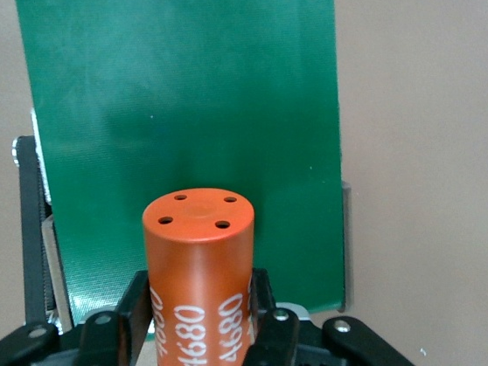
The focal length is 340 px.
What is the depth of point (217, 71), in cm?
16.5
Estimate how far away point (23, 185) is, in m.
0.187
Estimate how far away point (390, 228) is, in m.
0.269
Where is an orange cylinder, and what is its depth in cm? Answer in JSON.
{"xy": [198, 228], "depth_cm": 12.4}
